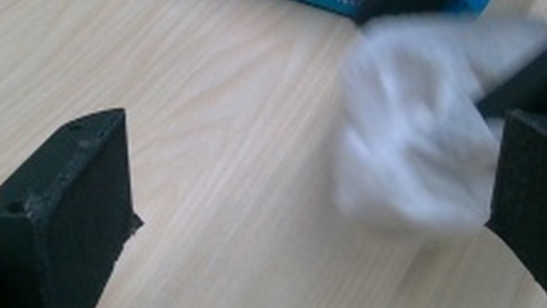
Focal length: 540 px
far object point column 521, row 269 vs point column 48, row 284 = point column 521, row 269
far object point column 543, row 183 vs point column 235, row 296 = point column 235, row 296
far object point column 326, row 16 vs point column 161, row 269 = point column 326, row 16
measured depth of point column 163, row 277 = 7.6 inches
